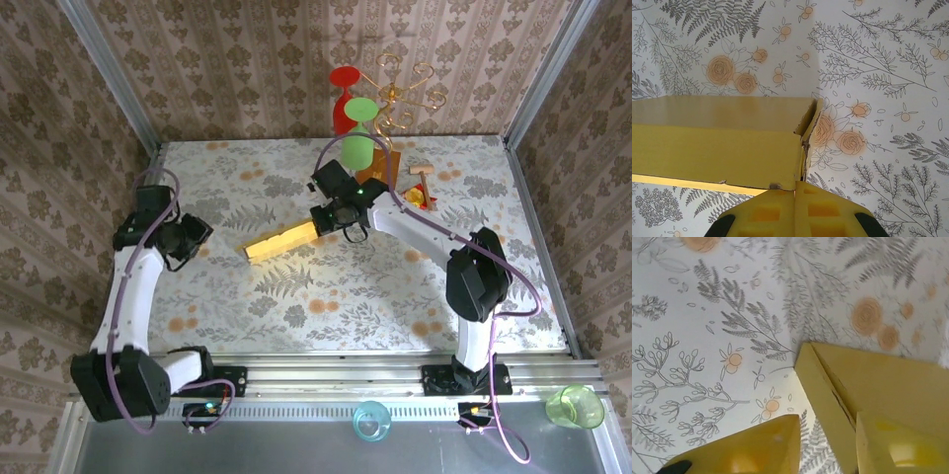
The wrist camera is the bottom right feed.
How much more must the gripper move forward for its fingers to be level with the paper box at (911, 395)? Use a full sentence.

Along where the gripper points, the separation between its tips and the paper box at (911, 395) is 13 cm.

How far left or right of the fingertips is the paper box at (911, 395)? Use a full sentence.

The left-right offset of the paper box at (911, 395) with respect to the end effector is 7 cm right.

